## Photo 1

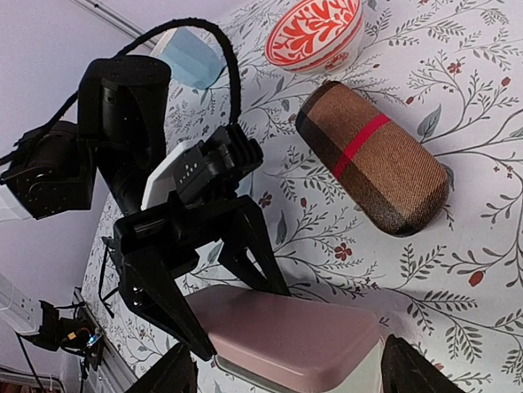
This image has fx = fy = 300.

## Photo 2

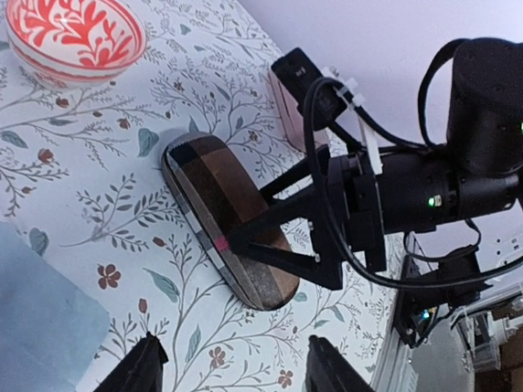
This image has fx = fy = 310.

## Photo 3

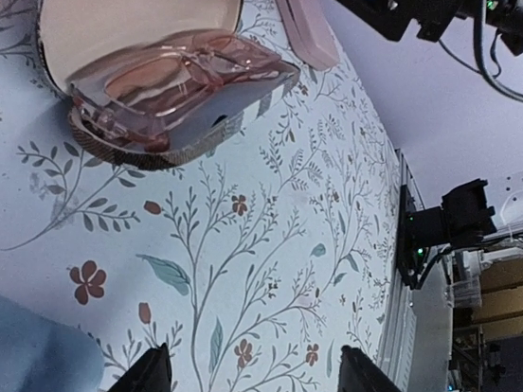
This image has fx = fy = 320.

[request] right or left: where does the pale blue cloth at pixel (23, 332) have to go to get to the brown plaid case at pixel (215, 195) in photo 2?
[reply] right
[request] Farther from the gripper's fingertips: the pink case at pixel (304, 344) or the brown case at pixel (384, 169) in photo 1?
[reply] brown case
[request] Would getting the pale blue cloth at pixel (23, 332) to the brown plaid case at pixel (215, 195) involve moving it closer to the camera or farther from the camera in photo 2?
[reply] farther
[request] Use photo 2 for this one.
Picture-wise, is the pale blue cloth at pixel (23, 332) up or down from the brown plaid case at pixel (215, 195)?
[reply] down
